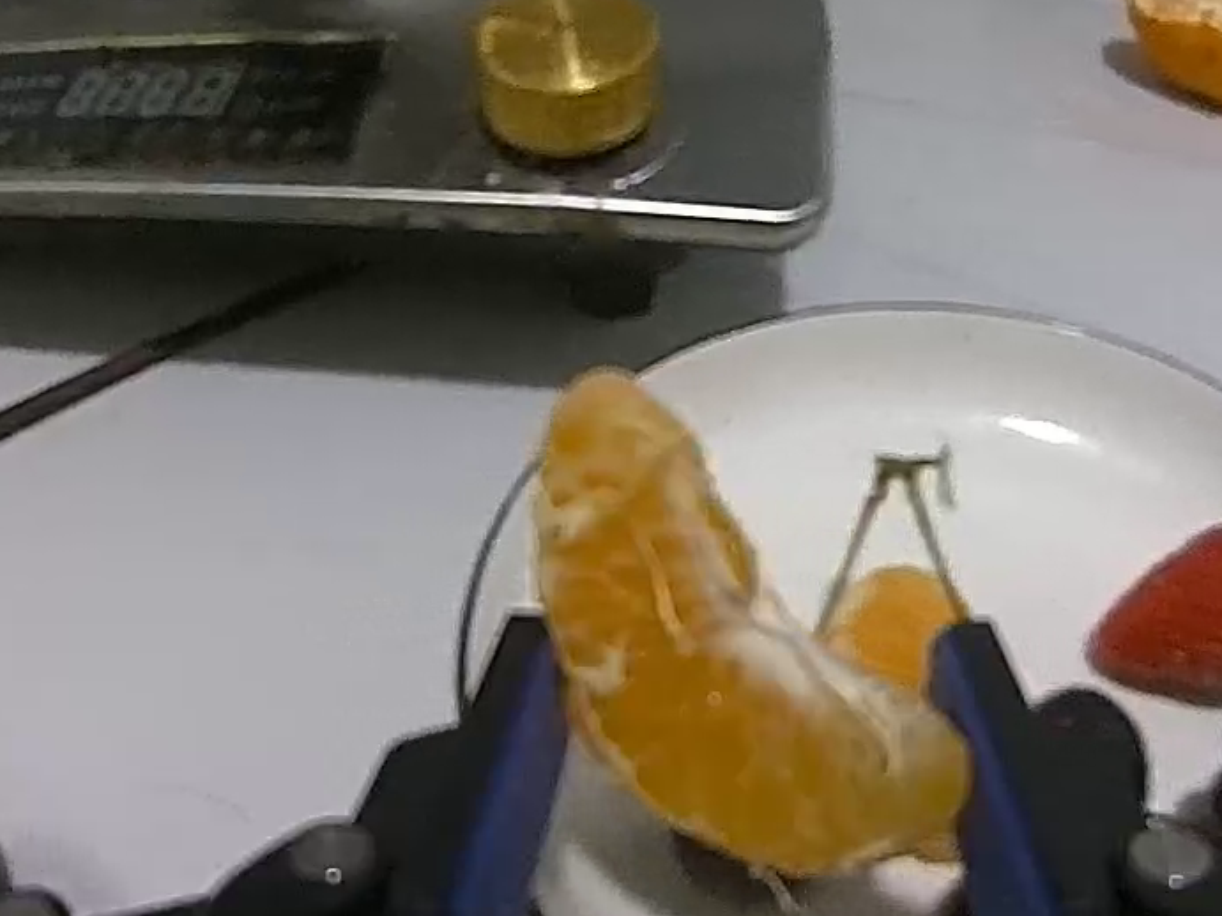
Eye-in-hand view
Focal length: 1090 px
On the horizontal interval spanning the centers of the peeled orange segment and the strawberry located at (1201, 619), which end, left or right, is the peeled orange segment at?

left

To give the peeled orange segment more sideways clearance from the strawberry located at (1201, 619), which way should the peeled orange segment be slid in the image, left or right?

left

